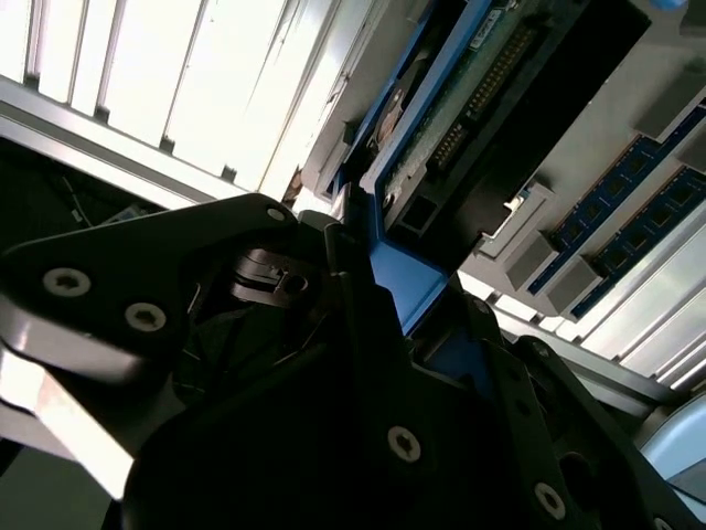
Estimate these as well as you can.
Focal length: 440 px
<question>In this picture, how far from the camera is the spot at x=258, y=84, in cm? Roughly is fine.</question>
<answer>Estimated at 24cm.</answer>
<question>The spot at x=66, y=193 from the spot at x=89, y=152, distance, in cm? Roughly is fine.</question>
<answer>~109cm</answer>
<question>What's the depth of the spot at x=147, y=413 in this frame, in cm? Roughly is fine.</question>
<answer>It's about 6cm away.</answer>
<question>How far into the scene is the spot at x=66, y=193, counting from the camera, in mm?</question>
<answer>It's roughly 1164mm from the lens.</answer>
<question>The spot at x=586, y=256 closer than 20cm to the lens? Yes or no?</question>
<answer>No</answer>
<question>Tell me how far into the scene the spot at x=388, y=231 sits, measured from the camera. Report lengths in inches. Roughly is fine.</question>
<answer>I'd estimate 5in.</answer>
